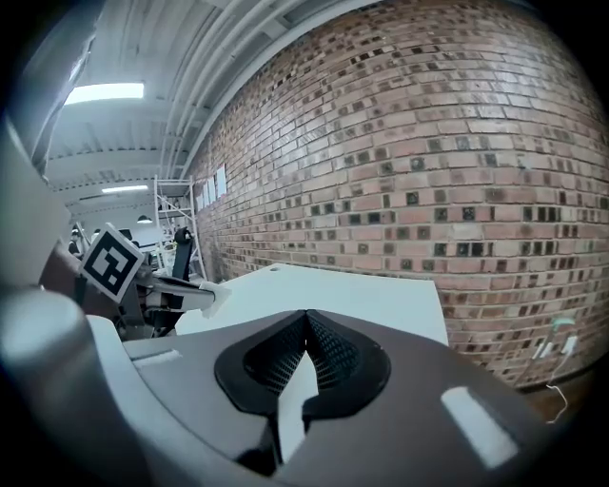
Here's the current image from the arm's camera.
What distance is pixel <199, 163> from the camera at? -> 1708 millimeters.
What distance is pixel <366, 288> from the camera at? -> 450 millimeters.
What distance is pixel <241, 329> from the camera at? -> 74 millimeters.
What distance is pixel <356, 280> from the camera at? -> 526 millimeters.
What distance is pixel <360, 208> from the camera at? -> 542 millimeters.
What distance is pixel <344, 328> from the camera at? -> 77 millimeters.
